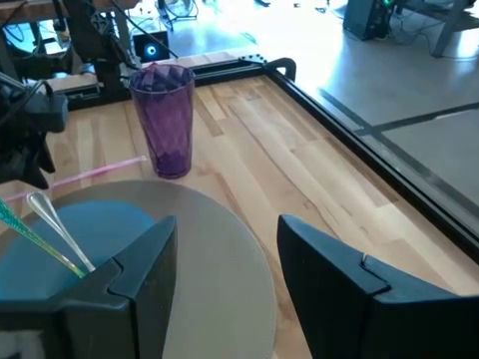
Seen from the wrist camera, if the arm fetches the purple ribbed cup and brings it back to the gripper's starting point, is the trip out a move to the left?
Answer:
Yes
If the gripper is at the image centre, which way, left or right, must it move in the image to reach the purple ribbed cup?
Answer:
Left
